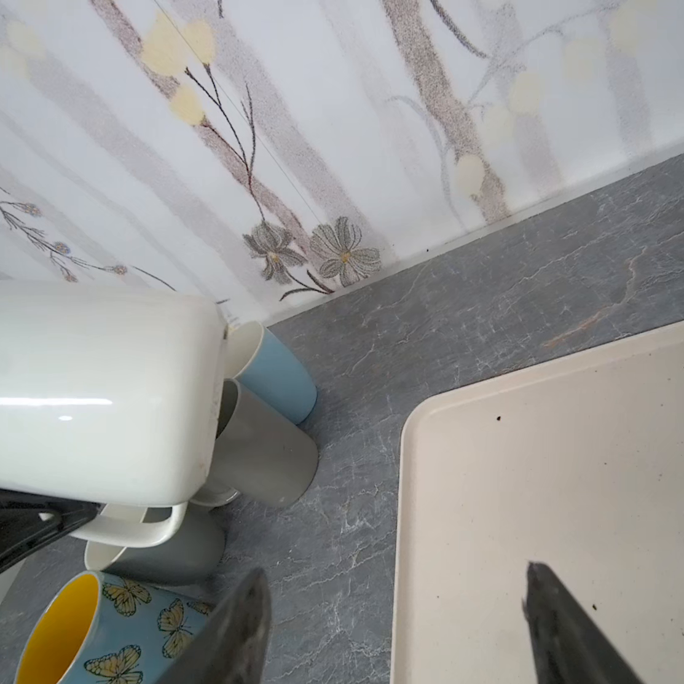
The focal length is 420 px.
**Question:** If this photo were flipped left-to-right, would the blue mug at (x=265, y=367) appear to the left or right of the yellow-lined butterfly mug at (x=109, y=636)?
**Answer:** left

**Question:** After a horizontal mirror of the image, is the yellow-lined butterfly mug at (x=109, y=636) found to the left or right of the blue mug at (x=265, y=367)?
**Answer:** right

